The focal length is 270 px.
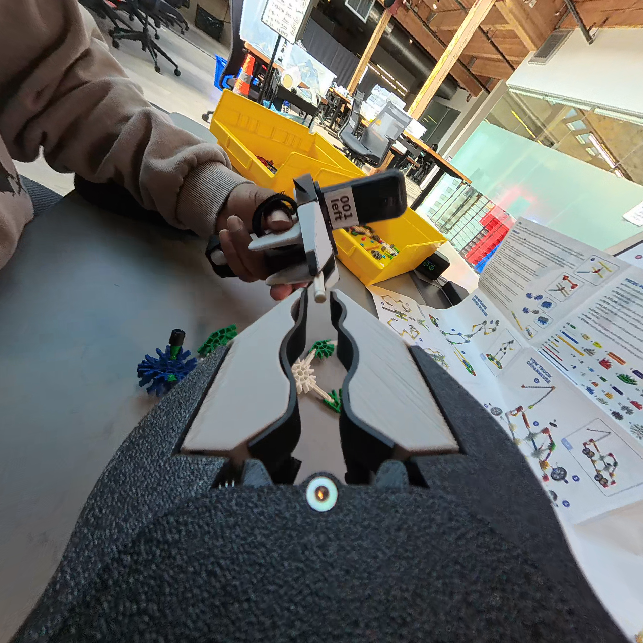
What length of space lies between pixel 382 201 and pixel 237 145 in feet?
1.242

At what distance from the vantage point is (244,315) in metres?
0.292

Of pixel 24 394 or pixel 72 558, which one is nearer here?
pixel 72 558

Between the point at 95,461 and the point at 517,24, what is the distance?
6829 mm

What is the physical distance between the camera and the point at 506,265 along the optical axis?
467 mm

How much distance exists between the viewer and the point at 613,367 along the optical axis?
31.4 cm

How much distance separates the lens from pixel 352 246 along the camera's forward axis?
0.461m

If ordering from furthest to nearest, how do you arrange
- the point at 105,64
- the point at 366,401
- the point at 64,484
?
the point at 105,64 → the point at 64,484 → the point at 366,401

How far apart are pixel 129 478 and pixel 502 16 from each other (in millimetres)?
7485

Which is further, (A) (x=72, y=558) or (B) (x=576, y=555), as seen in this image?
(B) (x=576, y=555)

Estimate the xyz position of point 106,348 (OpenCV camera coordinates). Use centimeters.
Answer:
(-15.9, 2.0, 19.9)

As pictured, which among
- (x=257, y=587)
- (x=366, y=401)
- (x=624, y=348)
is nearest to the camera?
(x=257, y=587)

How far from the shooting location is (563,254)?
15.26 inches

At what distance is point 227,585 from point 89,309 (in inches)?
9.63

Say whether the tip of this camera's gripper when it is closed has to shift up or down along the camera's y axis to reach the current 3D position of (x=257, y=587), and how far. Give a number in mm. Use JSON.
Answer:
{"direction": "down", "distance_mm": 55}

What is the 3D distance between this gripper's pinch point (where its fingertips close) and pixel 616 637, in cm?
13.5

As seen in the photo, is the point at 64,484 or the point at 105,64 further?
the point at 105,64

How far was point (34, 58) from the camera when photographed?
22.8 cm

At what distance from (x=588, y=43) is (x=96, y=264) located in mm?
6301

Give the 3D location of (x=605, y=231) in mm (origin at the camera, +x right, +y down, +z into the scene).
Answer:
(3323, -1049, 3159)

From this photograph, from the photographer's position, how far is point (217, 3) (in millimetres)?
4938

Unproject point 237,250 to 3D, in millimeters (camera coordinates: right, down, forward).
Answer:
(-75, -64, 242)

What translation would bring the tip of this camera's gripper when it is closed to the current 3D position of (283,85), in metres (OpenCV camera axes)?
(-0.293, -1.784, 1.907)

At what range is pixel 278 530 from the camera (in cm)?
4.7

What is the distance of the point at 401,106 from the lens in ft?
14.956

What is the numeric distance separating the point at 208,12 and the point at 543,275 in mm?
7631

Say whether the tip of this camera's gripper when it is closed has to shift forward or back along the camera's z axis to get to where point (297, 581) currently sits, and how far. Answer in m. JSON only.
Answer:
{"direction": "back", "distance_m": 0.111}
